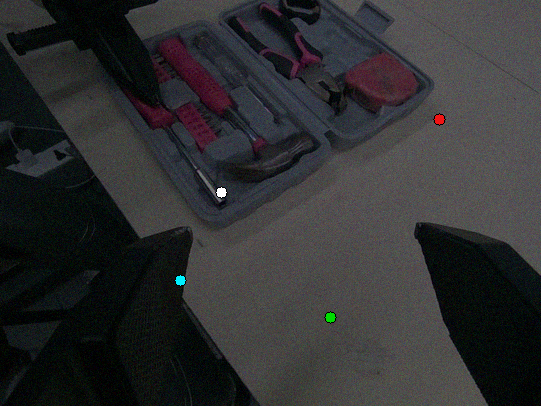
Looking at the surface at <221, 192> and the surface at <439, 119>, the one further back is the surface at <439, 119>.
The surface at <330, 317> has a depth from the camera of 22.6 centimeters.
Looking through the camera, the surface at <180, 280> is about 9.2 centimeters away.
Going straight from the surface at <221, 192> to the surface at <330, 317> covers 11.9 centimeters.
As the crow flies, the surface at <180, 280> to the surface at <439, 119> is 31.1 centimeters.
